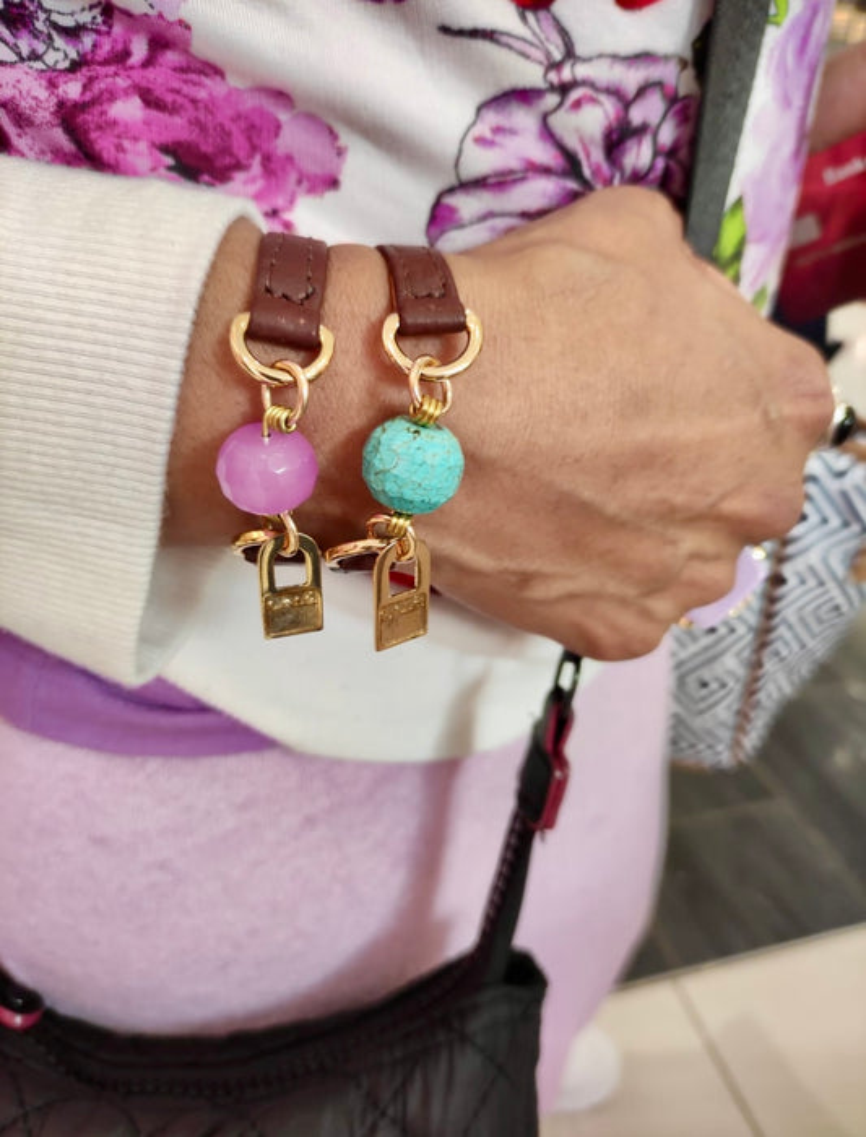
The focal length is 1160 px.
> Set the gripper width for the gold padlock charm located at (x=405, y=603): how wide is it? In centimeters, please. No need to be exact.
About 1 cm
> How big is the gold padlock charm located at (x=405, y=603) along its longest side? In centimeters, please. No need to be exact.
About 2 cm
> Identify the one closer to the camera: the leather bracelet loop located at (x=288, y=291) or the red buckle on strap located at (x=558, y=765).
The leather bracelet loop
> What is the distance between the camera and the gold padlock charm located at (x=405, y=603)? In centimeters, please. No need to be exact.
About 22 cm
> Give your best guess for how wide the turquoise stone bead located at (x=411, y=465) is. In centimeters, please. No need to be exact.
About 2 cm
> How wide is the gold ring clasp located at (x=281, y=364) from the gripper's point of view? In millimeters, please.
About 17 mm
